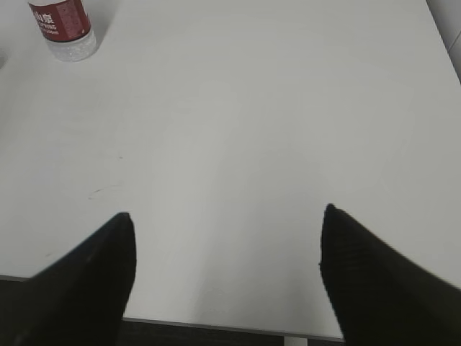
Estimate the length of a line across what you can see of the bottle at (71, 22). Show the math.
Actual size ≈ 5.8 cm
Edge pixels: (43, 35), (87, 15)
Size in the image = √((87 − 43)² + (35 − 15)²) = 48 px
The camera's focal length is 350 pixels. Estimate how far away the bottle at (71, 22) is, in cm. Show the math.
Depth = focal length × actual size / size in the image = 350 × 5.8 / 48 = 42.3 cm
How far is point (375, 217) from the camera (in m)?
0.355
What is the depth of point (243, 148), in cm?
39.9
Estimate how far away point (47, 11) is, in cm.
41.4
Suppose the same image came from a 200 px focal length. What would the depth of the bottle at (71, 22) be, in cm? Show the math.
Depth = focal length × actual size / size in the image = 200 × 5.8 / 48 = 24.2 cm
